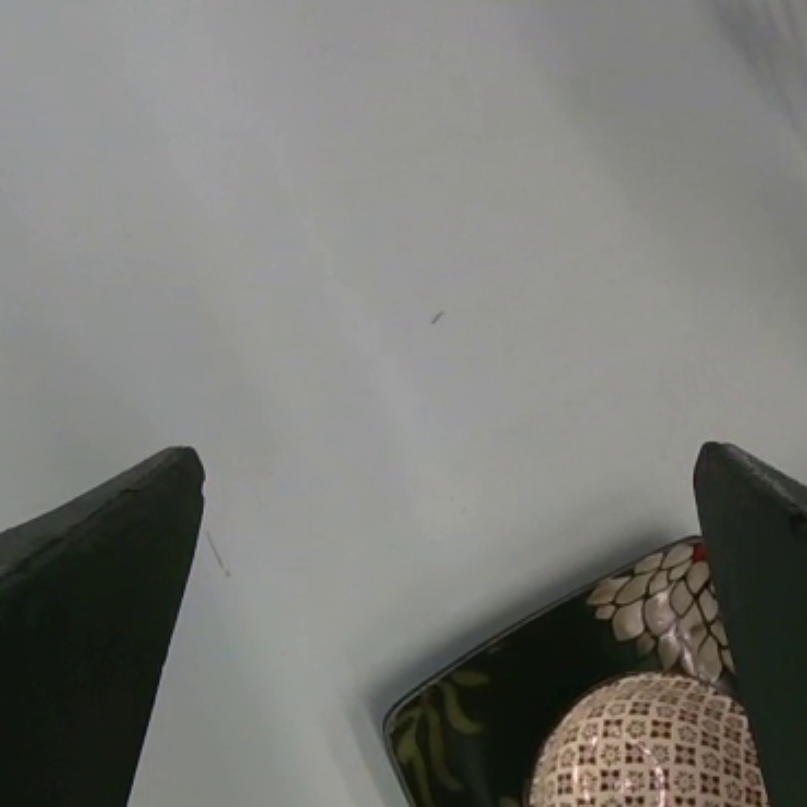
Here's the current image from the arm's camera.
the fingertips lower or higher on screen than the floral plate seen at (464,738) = higher
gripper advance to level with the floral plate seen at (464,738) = 0.032 meters
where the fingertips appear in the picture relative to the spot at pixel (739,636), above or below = above
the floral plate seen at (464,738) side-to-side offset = right: 0.003 meters
